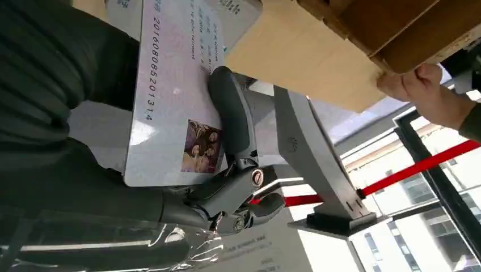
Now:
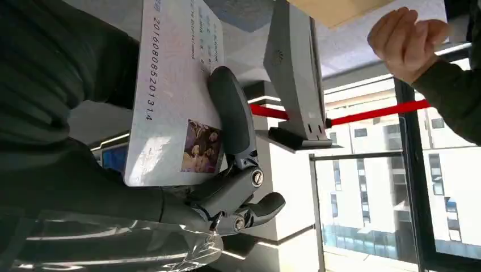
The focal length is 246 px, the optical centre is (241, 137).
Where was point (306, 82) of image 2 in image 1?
[326, 159]
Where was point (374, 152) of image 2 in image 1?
[408, 209]
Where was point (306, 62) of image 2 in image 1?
[319, 141]
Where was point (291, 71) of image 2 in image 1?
[310, 152]
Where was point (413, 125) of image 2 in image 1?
[437, 171]
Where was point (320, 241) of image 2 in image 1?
out of view
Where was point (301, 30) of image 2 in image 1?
[305, 114]
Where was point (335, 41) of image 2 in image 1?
[331, 113]
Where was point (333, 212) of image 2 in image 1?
out of view
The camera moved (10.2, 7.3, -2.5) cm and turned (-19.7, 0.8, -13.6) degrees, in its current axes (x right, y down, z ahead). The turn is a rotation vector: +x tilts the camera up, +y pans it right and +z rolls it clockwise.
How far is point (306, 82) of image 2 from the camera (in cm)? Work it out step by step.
Same point in image 1: (326, 159)
Lens distortion: small
Corrected for the turn = (326, 159) rotated by (19.7, -0.8, 13.6) degrees = (326, 94)
Parallax in x = 326 - 306 = 20 px
Pixels from centre = 326 - 241 = 85 px
Depth = (focal length * move right - pixels from centre * move ahead) / parallax = (246 * 10.2 - 85 * (-2.5)) / 20 = (2509.2 - (-212.5)) / 20 = 2721.7 / 20 = 136.1 cm
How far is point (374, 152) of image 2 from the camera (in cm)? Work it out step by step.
Same point in image 1: (408, 209)
Lens distortion: small
Corrected for the turn = (408, 209) rotated by (19.7, -0.8, 13.6) degrees = (382, 157)
Parallax in x = 382 - 374 = 8 px, too small to triangulate
Estimated depth ≈ 314.0 cm
